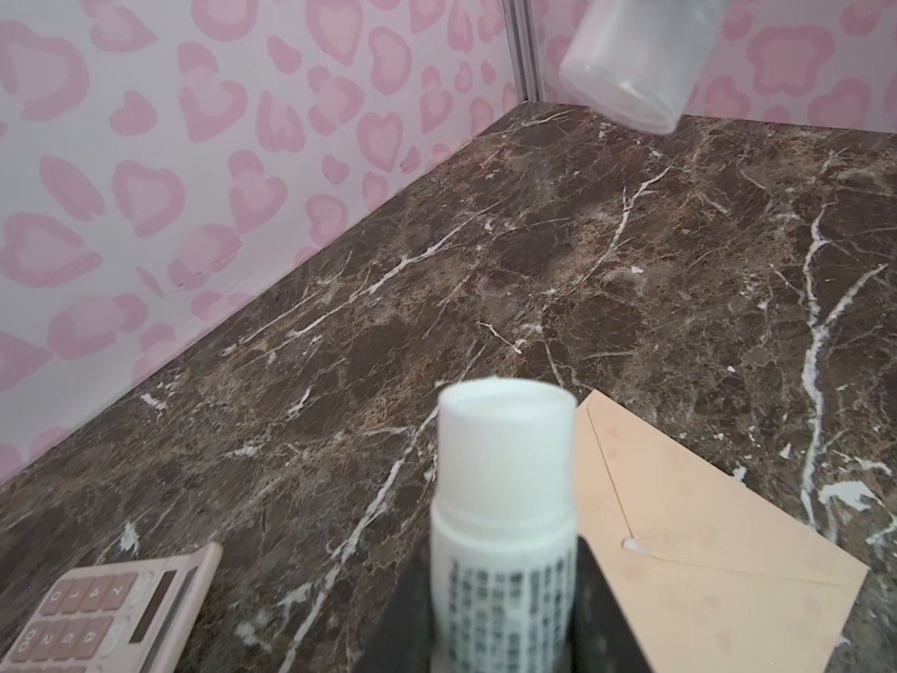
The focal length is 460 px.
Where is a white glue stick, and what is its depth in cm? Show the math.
Position in the image: (505, 501)
Edge pixels: (430, 543), (575, 543)
Span in pixels = 575 - 430 = 145 px
Real span: about 2.3 cm
Depth = focal length * real span / span in pixels = 460 * 2.3 / 145 = 7.3 cm
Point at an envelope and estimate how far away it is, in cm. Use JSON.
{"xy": [735, 591], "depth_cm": 21.9}
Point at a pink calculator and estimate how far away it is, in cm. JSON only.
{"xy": [93, 653], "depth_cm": 24.2}
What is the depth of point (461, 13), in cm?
64.5
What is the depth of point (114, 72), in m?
0.393
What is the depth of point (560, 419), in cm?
7.1
